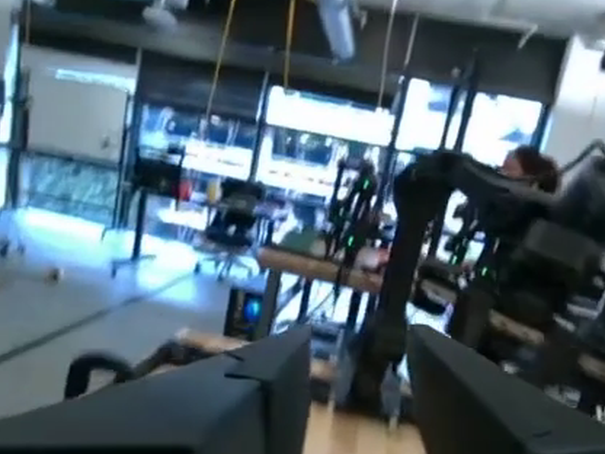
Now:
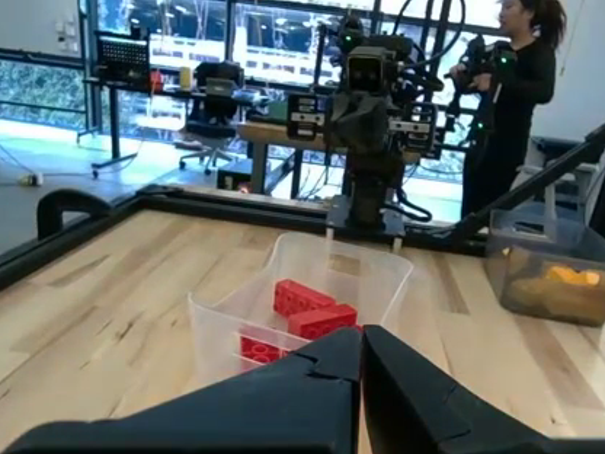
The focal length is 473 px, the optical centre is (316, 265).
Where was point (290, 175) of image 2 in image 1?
[300, 293]
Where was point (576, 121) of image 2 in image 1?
hidden
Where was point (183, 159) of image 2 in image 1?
[200, 262]
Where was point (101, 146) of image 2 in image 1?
[123, 242]
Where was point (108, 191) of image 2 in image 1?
[123, 292]
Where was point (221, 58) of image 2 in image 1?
[247, 169]
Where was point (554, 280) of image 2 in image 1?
out of view
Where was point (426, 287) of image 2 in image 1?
out of view
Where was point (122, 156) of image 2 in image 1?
[142, 255]
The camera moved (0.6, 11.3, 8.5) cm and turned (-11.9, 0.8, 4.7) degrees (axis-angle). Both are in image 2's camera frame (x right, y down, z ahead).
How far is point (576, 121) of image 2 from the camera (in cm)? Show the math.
In image 1: hidden, so can't triangulate
Estimated depth ≈ 418.4 cm
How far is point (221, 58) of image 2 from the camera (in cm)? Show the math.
In image 1: (247, 169)
Lens distortion: small
Corrected for the turn = (247, 169) rotated by (11.9, -0.8, -4.7) degrees = (223, 67)
Parallax in y = 67 - 58 = 9 px, too small to triangulate
Estimated depth ≈ 411.9 cm
